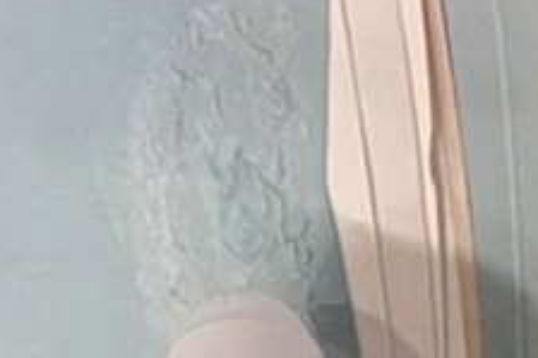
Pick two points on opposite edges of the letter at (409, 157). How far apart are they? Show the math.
Physical size ≈ 2.1 cm
Endpoints: (328, 168), (461, 151)
Size in the image = √((461 − 328)² + (168 − 151)²) = 134 px
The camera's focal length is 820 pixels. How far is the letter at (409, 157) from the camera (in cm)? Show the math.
Depth = focal length × physical size / size in the image = 820 × 2.1 / 134 = 12.9 cm
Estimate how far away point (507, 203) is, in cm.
12.2
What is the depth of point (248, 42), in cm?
13.1
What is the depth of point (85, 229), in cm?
14.7
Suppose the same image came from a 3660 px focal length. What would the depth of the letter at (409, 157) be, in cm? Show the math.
Depth = focal length × physical size / size in the image = 3660 × 2.1 / 134 = 57.4 cm
